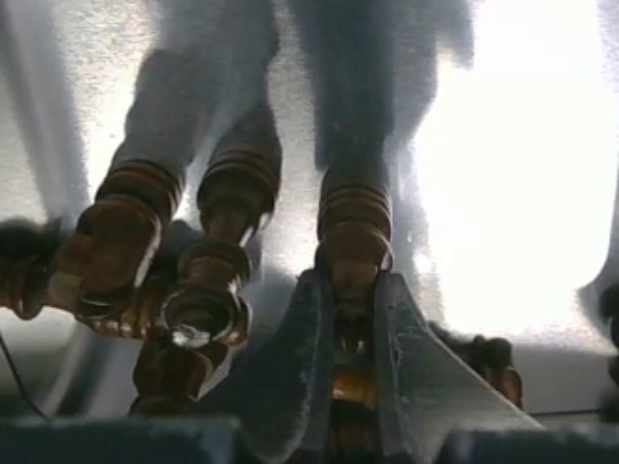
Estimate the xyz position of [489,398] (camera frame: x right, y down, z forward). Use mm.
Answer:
(20, 19, 83)

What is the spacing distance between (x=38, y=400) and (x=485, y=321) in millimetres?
122

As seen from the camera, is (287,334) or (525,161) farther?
(525,161)

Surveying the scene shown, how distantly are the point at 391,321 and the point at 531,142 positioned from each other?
0.208ft

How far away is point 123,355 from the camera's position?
197 millimetres

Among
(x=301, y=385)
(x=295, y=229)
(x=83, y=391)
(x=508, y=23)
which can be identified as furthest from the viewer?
(x=83, y=391)

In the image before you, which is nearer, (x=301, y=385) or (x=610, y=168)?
(x=301, y=385)

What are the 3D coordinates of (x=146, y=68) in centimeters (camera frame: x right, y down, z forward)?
(-3.3, -3.3, 15.1)

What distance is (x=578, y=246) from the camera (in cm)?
16.9

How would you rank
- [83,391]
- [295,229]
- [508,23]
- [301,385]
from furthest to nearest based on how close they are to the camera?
[83,391], [295,229], [508,23], [301,385]

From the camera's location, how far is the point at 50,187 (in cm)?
16.9

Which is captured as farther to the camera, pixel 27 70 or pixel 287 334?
pixel 27 70

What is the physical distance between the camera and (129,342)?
0.639ft

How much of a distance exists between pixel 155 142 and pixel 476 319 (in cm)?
8.8

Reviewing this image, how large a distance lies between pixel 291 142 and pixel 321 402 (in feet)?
0.272

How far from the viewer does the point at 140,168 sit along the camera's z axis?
160mm

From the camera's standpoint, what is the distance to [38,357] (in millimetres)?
199

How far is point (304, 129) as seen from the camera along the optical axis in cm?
15.6

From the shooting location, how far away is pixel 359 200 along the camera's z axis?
158 mm

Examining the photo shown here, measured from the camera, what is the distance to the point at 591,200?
161mm

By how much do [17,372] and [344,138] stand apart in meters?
0.111

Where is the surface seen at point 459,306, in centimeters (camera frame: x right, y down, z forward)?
(3.7, 1.8, 18.2)

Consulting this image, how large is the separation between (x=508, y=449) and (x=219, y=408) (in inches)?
2.12
